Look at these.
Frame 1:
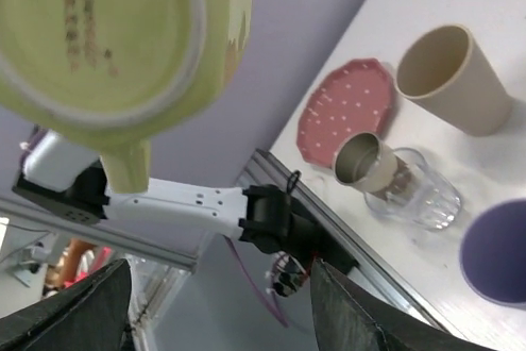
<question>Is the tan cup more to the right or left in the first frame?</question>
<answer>Right.</answer>
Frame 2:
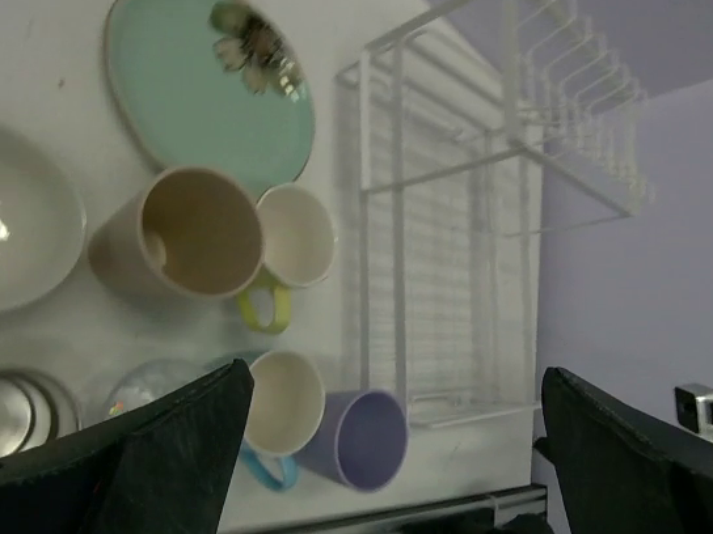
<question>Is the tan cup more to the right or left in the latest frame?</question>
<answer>Left.</answer>
